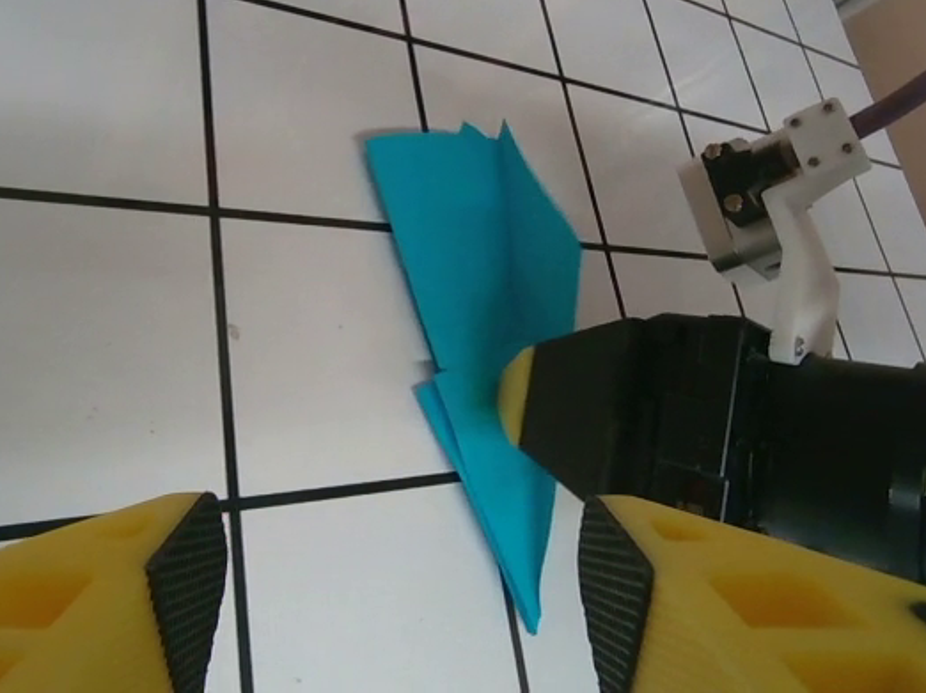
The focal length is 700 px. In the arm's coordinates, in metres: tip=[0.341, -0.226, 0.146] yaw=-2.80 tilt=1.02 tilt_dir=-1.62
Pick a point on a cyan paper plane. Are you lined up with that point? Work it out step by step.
Cyan paper plane: at (476, 241)
Where the gripper would land if it went straight down: (150, 566)
Offset right in the image: about 0.118 m
Offset up in the image: about 0.133 m
Image right, in the arm's axes = (cos(yaw), sin(yaw)) = (cos(-2.80), sin(-2.80)) = (-0.942, -0.335)
Image up, in the arm's axes = (-sin(yaw), cos(yaw)) = (0.335, -0.942)
Move = offset right * image right + offset up * image up = 0.118 * (-0.942, -0.335) + 0.133 * (0.335, -0.942) = (-0.067, -0.165) m
Goal = tip + move = (0.341, -0.226) + (-0.067, -0.165) = (0.274, -0.391) m
Distance to move = sqrt((-0.067)^2 + (-0.165)^2) = 0.178 m
Lined up (within 0.02 m)? 0.178 >= 0.02, so no
